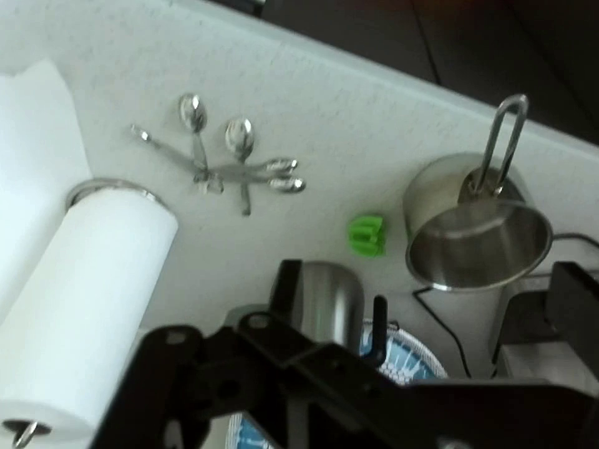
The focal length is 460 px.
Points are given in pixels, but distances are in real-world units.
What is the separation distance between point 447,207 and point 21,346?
1.465 feet

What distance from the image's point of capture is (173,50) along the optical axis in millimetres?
476

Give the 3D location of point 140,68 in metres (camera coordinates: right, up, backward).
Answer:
(-0.164, 0.162, -0.492)

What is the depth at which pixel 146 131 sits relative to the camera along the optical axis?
55.0cm

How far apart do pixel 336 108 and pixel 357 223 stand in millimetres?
168

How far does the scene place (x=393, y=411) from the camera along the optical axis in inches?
3.06

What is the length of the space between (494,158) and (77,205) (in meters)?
0.521

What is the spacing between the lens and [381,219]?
60.1cm

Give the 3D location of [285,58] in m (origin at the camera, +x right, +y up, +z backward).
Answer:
(-0.014, 0.170, -0.474)

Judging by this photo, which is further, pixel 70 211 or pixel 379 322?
pixel 379 322

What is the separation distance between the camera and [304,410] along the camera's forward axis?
96 millimetres

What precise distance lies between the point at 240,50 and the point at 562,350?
0.779 m

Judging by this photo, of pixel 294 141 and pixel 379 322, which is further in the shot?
pixel 379 322

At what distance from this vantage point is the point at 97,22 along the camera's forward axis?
0.459m

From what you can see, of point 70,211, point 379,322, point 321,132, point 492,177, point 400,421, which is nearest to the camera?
point 400,421

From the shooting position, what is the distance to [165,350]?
0.105 metres

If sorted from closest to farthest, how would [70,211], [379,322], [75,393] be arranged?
[75,393]
[70,211]
[379,322]

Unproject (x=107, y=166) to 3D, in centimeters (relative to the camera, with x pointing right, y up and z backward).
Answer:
(-23.9, 7.2, -59.4)

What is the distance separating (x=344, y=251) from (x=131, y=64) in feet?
1.238

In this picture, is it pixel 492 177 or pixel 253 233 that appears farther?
pixel 253 233

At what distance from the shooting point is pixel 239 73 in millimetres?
490

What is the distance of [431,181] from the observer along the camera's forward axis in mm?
539

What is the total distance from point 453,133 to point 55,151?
0.474 m
